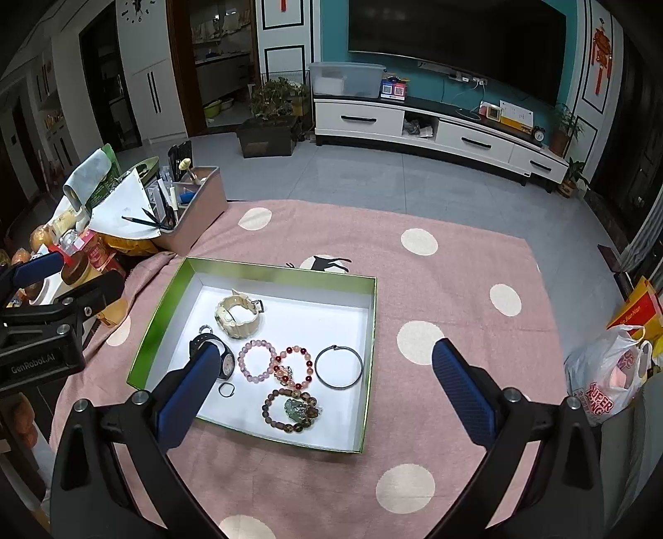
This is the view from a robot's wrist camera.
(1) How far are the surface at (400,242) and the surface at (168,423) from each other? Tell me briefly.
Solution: Somewhere around 1.5 feet.
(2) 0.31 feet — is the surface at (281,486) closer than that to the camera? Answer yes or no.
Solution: No.
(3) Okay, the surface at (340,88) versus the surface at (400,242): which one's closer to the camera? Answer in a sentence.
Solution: The surface at (400,242) is in front.
